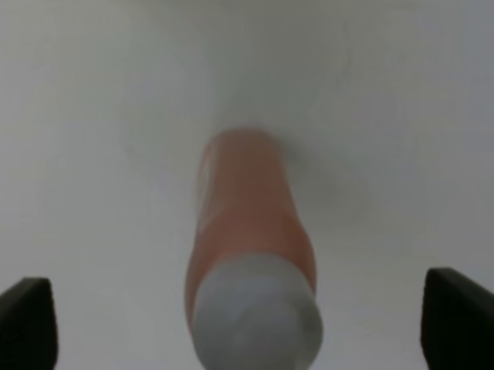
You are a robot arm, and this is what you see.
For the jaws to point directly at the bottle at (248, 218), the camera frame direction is up.
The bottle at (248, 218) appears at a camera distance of 5 inches.
